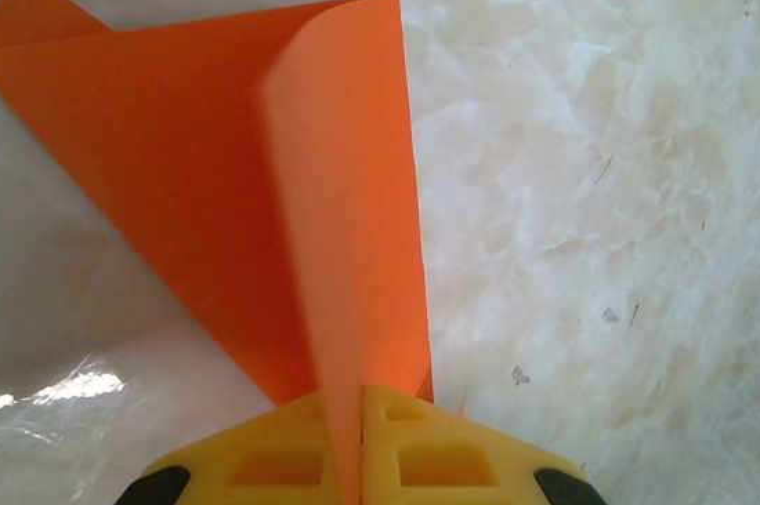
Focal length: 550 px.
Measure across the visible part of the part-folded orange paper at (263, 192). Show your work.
True size: about 7.0 cm
Edge pixels: (159, 275), (406, 79)
Size in the image = sqrt((406 - 159)^2 + (275 - 79)^2) = 315 px
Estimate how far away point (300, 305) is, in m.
0.11
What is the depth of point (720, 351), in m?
0.29
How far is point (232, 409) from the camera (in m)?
0.12
